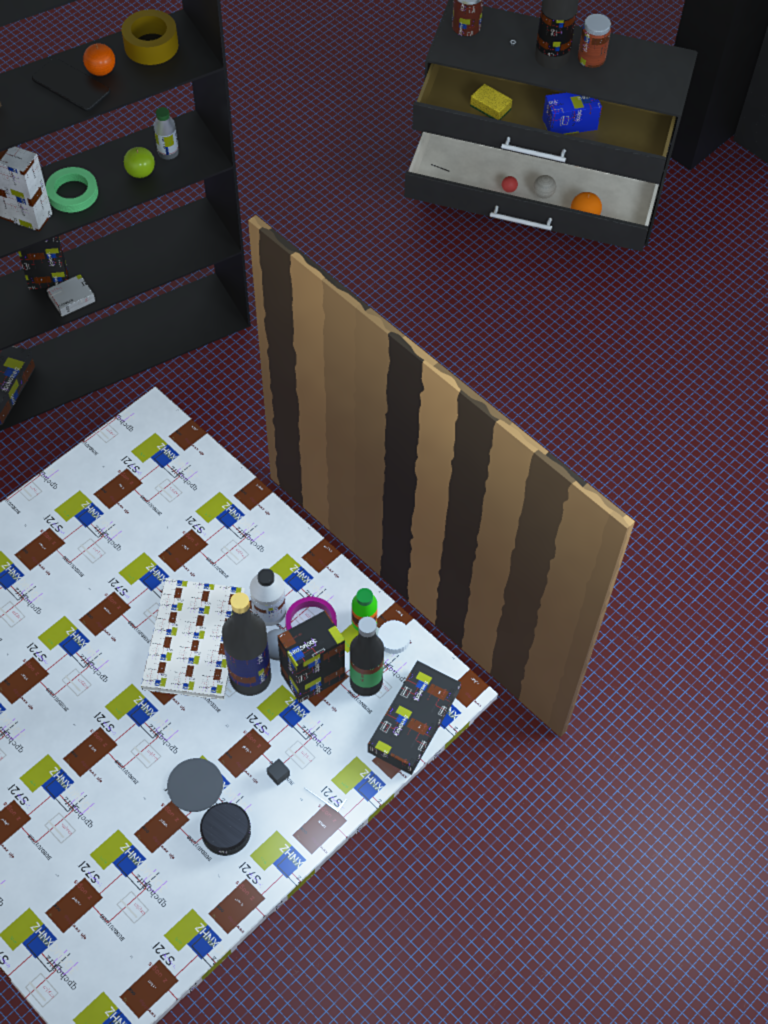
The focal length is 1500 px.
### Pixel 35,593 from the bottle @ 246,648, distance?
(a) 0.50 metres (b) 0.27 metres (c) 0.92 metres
(a) 0.50 metres

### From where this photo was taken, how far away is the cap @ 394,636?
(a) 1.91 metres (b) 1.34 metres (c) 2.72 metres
(c) 2.72 metres

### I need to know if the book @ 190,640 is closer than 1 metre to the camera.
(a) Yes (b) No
(b) No

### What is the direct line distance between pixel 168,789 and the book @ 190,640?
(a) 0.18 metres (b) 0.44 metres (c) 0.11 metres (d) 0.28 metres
(d) 0.28 metres

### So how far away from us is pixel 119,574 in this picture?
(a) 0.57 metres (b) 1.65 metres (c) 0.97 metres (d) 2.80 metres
(d) 2.80 metres

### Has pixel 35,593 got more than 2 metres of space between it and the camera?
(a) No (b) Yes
(b) Yes

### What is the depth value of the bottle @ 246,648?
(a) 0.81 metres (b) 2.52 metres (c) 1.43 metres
(b) 2.52 metres

